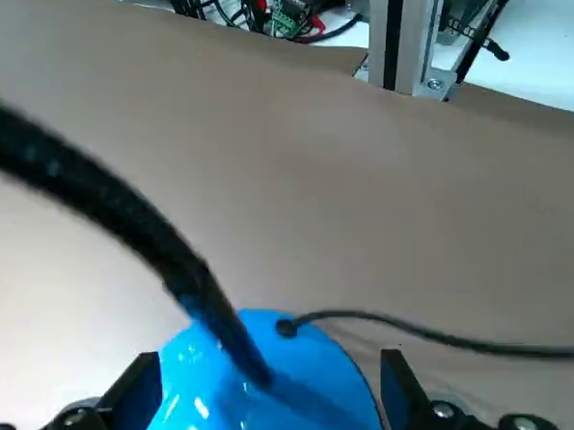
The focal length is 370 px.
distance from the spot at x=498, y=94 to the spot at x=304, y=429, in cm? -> I'd say 27.7 cm.
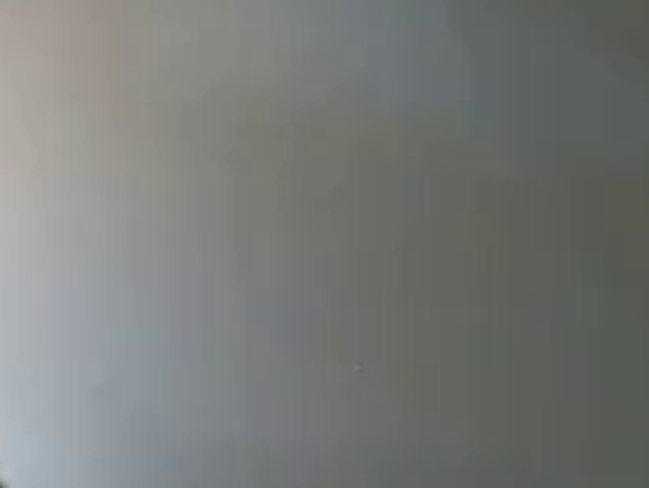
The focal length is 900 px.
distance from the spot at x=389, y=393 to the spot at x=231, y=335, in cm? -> I'd say 4.1 cm.
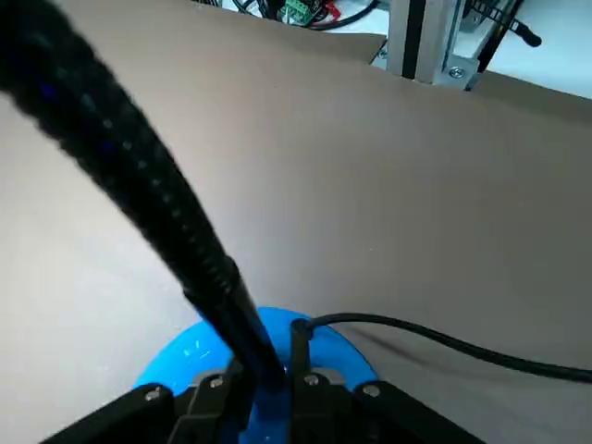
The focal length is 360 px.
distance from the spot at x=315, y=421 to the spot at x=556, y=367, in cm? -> I'd say 15.2 cm.
